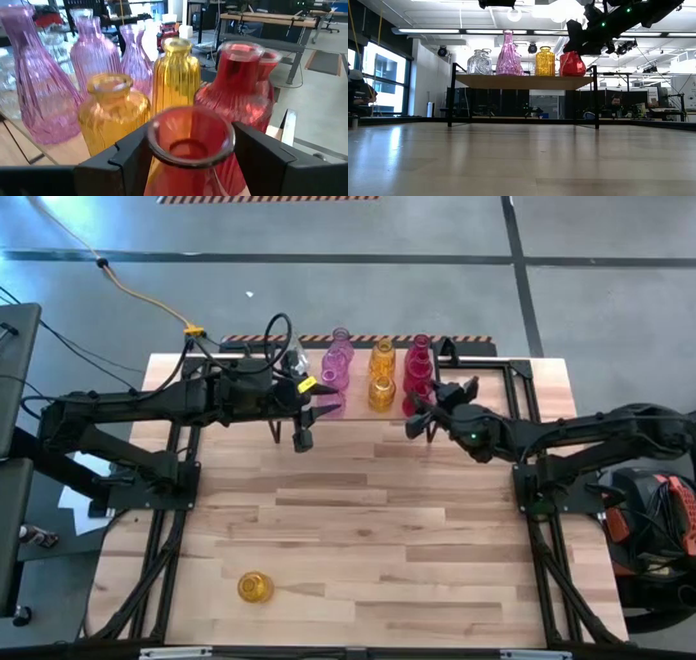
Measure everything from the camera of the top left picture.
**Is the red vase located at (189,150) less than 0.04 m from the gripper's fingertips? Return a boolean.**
true

